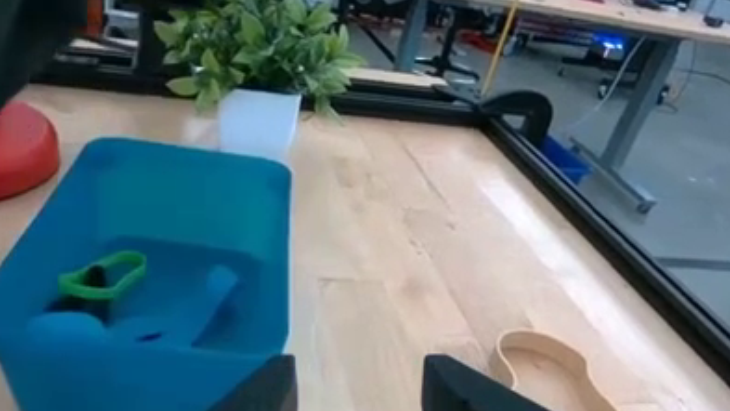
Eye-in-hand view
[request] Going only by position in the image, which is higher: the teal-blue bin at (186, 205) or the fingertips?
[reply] the teal-blue bin at (186, 205)
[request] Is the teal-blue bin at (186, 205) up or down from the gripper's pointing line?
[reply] down
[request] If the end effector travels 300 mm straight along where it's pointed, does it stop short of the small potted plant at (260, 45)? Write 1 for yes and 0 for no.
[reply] 1
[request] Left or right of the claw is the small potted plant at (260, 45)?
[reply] left
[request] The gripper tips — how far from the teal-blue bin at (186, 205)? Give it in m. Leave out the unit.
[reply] 0.31
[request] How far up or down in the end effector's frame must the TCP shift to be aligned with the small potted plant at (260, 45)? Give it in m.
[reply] up 0.06
